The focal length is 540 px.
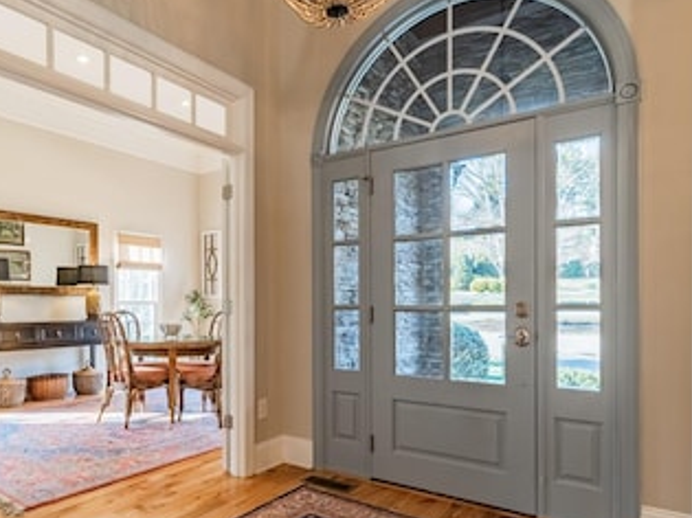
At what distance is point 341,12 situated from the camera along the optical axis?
226 cm

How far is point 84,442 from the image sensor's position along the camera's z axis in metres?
3.76

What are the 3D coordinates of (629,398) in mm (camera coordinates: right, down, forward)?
(1243, 646, 2574)

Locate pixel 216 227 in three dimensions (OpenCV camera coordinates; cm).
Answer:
(-203, -46, 803)

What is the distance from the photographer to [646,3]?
2.73 metres

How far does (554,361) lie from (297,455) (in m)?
1.70

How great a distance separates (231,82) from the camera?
10.6 ft

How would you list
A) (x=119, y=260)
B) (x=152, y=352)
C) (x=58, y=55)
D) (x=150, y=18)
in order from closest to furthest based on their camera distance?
(x=58, y=55)
(x=150, y=18)
(x=152, y=352)
(x=119, y=260)

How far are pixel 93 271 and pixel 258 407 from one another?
370 centimetres

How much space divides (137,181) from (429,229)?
520 cm

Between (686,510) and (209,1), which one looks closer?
(686,510)

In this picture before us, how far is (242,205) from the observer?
330 centimetres

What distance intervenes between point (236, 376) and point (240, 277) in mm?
616

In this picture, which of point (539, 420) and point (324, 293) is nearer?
point (539, 420)

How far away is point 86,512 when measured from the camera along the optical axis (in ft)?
8.15

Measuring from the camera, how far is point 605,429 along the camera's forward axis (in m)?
2.63

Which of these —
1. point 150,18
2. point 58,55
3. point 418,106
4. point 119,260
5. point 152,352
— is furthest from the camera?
point 119,260

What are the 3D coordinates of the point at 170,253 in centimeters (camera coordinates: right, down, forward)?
(-259, -6, 750)

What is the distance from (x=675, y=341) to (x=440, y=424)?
1.16 m

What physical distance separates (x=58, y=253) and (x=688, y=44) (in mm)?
5977

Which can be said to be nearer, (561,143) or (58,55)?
(58,55)

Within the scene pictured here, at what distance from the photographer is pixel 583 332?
2.73 m

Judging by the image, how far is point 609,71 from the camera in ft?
9.14
